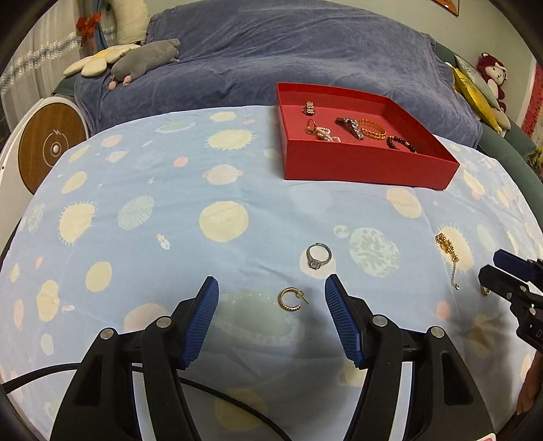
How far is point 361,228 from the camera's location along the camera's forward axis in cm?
18.2

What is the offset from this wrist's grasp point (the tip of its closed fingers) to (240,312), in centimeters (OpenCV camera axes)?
(-2.2, 2.3, 0.4)

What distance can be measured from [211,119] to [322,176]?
22.7 centimetres

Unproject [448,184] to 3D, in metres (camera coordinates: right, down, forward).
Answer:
(0.247, -0.062, 0.215)

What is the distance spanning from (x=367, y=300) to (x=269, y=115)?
1.048 ft

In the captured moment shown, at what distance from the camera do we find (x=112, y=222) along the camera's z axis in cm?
17.7

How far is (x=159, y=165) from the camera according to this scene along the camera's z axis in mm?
234

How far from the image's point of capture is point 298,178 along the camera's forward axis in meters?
0.22

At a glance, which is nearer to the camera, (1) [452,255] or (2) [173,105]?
(1) [452,255]

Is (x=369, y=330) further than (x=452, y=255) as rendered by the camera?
No

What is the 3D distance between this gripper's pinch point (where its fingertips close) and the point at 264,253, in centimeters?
3.7

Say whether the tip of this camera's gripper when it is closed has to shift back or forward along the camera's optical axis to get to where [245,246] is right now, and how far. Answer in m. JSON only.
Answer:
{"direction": "forward", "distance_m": 0.037}

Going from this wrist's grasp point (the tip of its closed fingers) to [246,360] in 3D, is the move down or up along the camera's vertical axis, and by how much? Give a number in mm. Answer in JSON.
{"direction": "down", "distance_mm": 49}

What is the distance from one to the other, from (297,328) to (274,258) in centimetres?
5.7

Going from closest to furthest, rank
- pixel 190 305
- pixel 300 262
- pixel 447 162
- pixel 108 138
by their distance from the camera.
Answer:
1. pixel 190 305
2. pixel 300 262
3. pixel 447 162
4. pixel 108 138

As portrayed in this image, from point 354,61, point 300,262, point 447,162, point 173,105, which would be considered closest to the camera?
point 300,262

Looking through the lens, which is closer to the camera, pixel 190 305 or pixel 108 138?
pixel 190 305

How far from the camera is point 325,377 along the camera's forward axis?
10.7 centimetres

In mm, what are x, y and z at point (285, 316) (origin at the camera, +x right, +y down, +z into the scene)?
(9, 60, 134)

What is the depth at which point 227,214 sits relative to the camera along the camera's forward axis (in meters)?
0.19

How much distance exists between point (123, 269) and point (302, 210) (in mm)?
172

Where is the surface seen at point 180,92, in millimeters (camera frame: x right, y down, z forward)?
(-375, -552, 664)

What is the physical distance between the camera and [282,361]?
0.12m

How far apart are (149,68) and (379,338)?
1249mm

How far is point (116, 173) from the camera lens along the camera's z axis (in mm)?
227

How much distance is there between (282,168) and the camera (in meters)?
0.23
